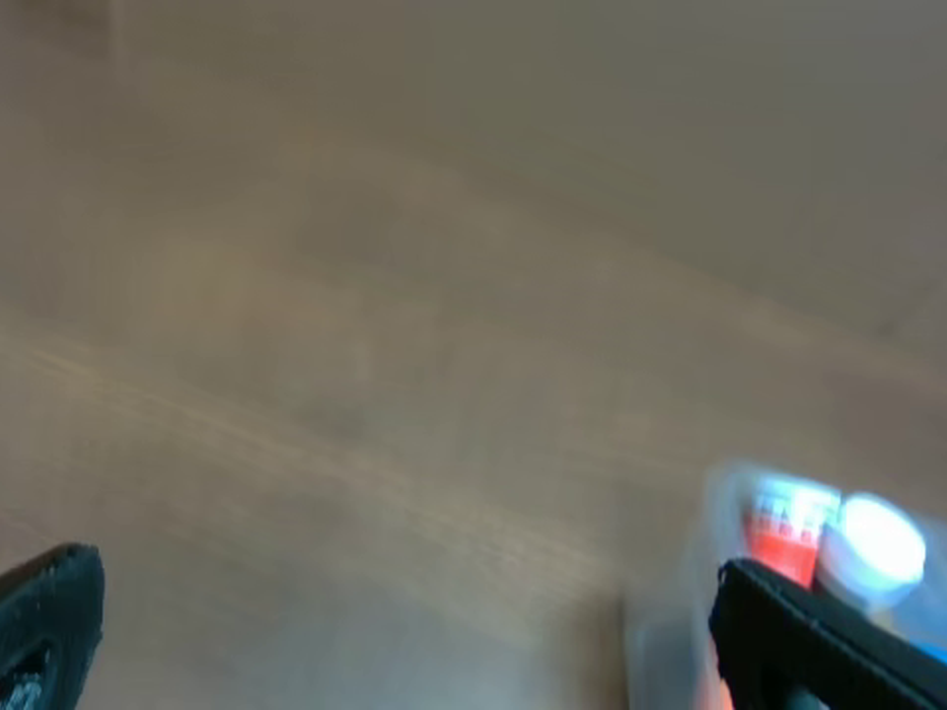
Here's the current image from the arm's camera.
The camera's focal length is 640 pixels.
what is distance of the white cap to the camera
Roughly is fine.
~0.23 m
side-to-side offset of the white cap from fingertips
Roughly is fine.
Right: 0.17 m
